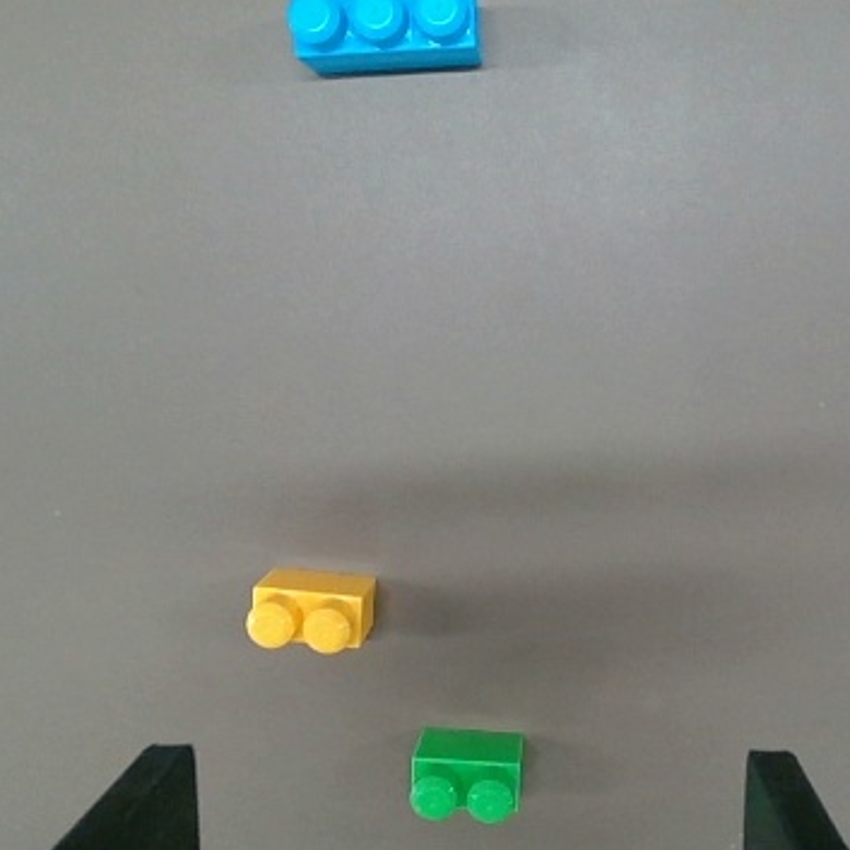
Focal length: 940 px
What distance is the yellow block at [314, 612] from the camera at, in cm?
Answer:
Roughly 51.0 centimeters.
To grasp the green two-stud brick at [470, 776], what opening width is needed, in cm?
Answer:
6.3 centimeters wide.
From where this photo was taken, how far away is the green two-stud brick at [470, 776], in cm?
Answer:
53.1 centimeters from the camera.
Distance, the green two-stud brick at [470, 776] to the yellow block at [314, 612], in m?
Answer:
Roughly 0.131 meters in a straight line.
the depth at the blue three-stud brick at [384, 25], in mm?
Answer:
The depth is 458 millimeters.
